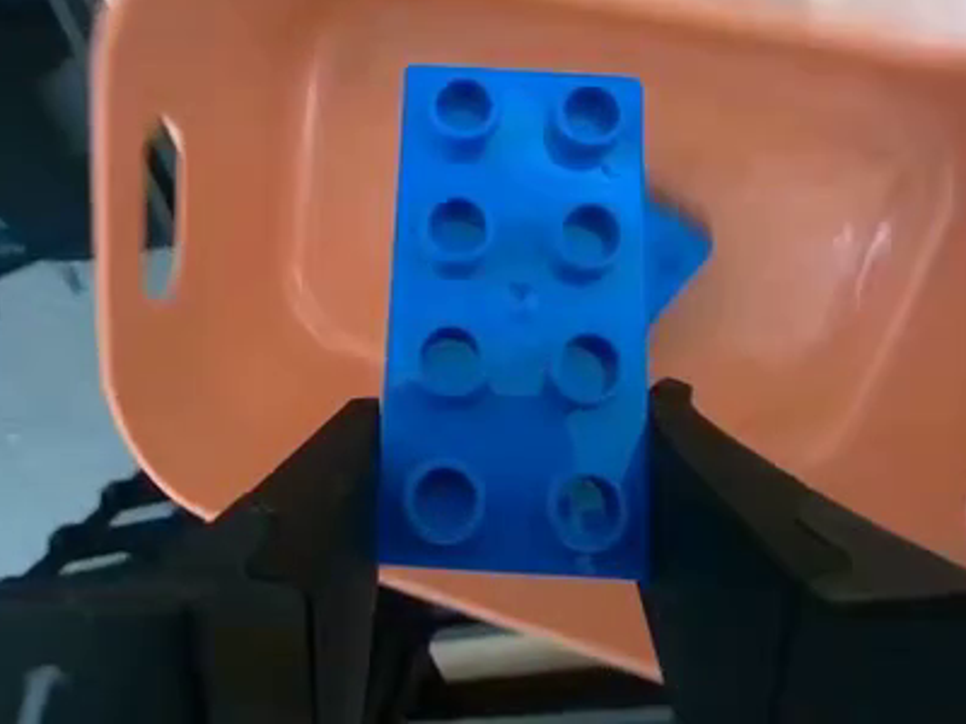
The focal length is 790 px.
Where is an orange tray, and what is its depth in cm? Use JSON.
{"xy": [930, 189], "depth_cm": 18.4}
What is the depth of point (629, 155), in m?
0.097
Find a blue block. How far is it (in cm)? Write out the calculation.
Position in the image: (544, 264)
Edges: (529, 573), (562, 74)
Apparent span = √((562 − 529)² + (573 − 74)²) = 500 px
True span ≈ 6.0 cm
Depth = focal length × true span ÷ apparent span = 790 × 6.0 ÷ 500 = 9.5 cm
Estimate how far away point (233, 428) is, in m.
0.210
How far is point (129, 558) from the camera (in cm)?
37.8
